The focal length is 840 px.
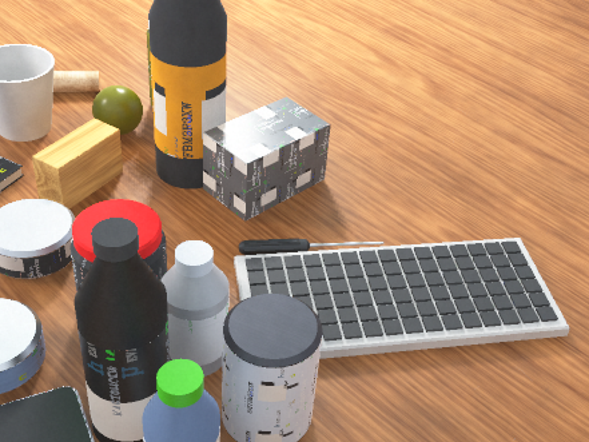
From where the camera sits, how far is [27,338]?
2.282 ft

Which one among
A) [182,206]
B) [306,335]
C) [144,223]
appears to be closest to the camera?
[306,335]

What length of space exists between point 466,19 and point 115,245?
0.896 meters

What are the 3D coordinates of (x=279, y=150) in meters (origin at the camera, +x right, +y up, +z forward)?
(-0.015, 0.072, 0.858)

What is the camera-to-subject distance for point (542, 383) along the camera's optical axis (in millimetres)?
737

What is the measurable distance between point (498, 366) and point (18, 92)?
57.4 cm

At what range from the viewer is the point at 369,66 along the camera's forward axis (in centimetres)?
115.2

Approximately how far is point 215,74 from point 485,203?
1.090 ft

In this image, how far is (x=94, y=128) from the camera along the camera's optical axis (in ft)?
2.931

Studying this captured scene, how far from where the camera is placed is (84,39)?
3.778 feet

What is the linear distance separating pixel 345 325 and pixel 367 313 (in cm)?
2.7

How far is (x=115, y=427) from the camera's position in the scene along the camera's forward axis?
639 mm

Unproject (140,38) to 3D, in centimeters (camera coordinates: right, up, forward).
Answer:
(-21.1, 25.2, 116.6)

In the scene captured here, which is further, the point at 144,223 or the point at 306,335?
the point at 144,223

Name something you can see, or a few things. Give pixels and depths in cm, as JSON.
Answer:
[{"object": "ball", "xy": [118, 108], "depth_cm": 94.6}, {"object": "bottle", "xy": [197, 306], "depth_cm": 66.6}, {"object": "block", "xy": [78, 163], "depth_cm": 86.0}]

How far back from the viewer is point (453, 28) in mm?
1258

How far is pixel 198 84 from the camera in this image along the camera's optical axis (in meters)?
0.835
